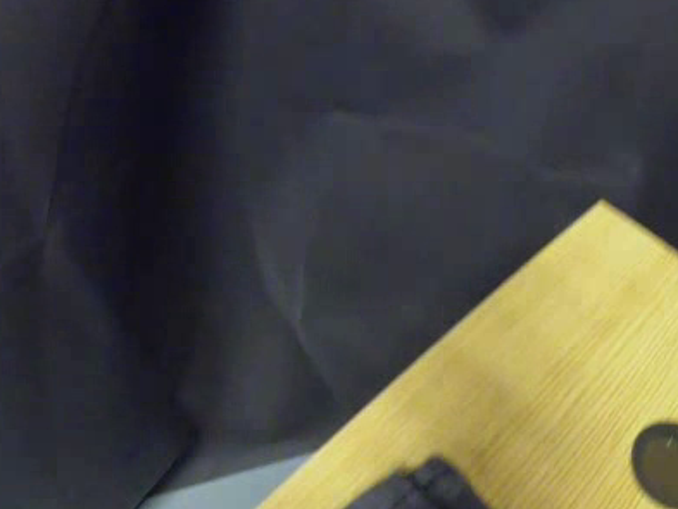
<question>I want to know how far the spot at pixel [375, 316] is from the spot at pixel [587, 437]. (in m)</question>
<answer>That's roughly 0.411m.</answer>
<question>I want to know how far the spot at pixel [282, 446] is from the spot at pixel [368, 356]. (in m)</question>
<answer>That's roughly 0.311m.</answer>
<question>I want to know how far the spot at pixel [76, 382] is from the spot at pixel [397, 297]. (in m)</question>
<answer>That's roughly 0.378m.</answer>
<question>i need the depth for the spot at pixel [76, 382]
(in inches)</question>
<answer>I'd estimate 21.7in.</answer>
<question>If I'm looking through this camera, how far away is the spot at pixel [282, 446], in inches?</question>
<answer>Looks like 34.1in.</answer>
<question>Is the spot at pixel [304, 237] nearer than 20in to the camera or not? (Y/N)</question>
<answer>N</answer>
